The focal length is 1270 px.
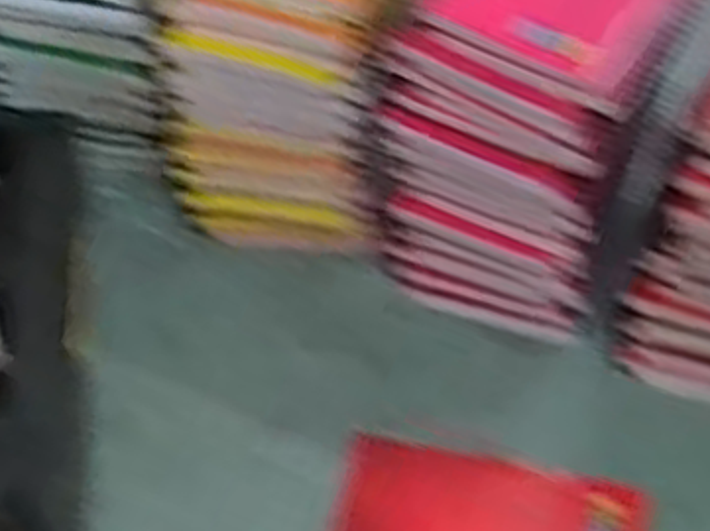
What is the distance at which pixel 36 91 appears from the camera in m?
0.648

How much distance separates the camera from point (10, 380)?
1.647ft

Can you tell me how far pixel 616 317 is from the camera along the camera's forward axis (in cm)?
59.8

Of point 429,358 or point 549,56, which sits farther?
point 429,358

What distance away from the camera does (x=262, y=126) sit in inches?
24.11

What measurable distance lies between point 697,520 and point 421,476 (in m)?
0.124

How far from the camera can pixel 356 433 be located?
0.569 meters

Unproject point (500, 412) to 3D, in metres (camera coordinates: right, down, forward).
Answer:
(0.068, 0.068, 0.590)

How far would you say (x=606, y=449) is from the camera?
22.83 inches

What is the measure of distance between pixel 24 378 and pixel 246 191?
0.169 m

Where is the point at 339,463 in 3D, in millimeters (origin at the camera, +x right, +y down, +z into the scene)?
(-7, 88, 565)

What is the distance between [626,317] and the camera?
595mm

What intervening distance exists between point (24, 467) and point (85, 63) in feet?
0.721

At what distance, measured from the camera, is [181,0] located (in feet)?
1.885

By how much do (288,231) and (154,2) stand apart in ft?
0.426

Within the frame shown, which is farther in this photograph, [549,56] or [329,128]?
[329,128]

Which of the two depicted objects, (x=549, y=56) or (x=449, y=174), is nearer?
(x=549, y=56)

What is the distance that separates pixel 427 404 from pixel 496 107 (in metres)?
0.144

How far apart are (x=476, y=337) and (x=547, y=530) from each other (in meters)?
0.109

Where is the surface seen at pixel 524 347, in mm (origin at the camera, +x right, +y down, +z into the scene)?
(81, 39, 609)

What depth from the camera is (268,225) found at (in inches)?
25.08
